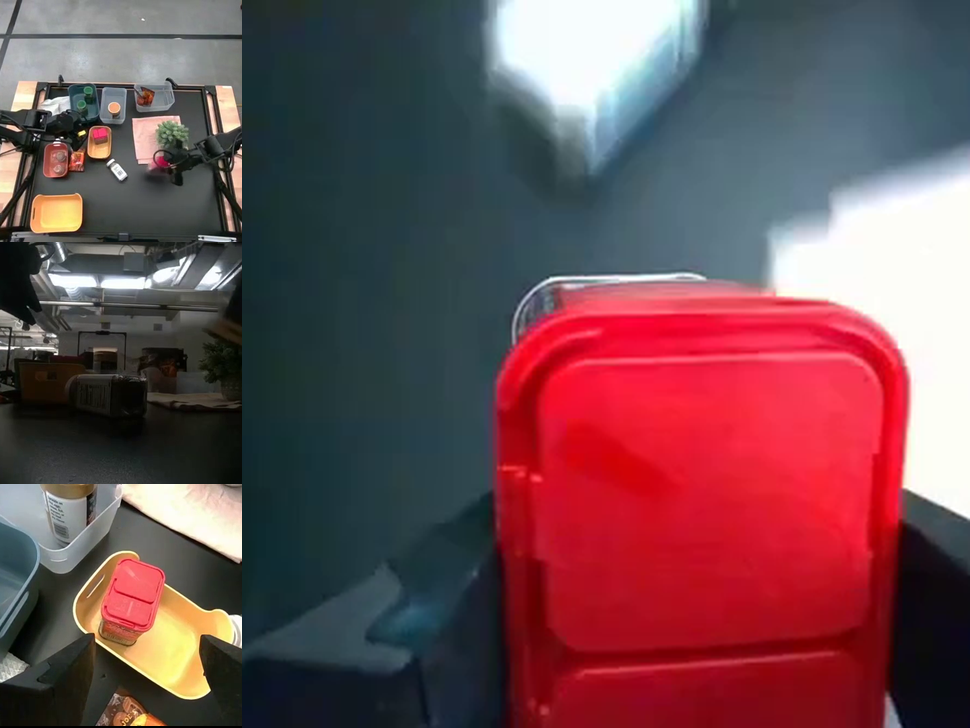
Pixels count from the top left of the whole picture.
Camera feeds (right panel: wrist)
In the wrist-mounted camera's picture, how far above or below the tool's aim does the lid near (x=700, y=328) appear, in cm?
3.6 centimeters up in the tool frame.

